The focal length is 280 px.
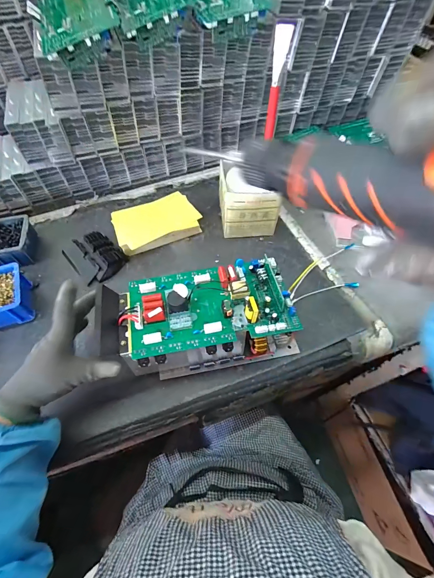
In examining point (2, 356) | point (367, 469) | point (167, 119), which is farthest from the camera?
point (367, 469)

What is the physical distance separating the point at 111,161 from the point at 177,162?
0.16 m

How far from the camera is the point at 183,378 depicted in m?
0.42

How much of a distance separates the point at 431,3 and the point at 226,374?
0.85 metres

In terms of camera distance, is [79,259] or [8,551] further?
[79,259]

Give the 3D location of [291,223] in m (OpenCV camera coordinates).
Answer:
(0.160, -0.138, 0.626)

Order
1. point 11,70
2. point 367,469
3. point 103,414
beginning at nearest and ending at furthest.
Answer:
point 103,414 → point 11,70 → point 367,469

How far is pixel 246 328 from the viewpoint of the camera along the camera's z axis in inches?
14.50

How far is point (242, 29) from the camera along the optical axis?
52.6 centimetres

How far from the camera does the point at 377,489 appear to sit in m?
0.83

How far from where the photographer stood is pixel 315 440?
3.467 ft

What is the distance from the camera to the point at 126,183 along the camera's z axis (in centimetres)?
69.7

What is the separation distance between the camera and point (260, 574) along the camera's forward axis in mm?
194

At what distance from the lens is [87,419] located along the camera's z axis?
0.39m

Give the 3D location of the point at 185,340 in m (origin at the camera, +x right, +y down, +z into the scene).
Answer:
(-0.041, 0.069, 0.352)

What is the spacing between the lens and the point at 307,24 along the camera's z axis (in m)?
0.58

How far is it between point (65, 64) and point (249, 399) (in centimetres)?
62.7

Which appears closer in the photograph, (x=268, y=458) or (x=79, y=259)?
(x=268, y=458)

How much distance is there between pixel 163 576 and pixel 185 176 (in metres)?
0.74

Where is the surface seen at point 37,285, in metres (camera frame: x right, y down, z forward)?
(-0.348, -0.004, 0.517)

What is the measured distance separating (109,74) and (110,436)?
62.2 centimetres

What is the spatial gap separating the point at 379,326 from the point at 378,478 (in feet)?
2.15
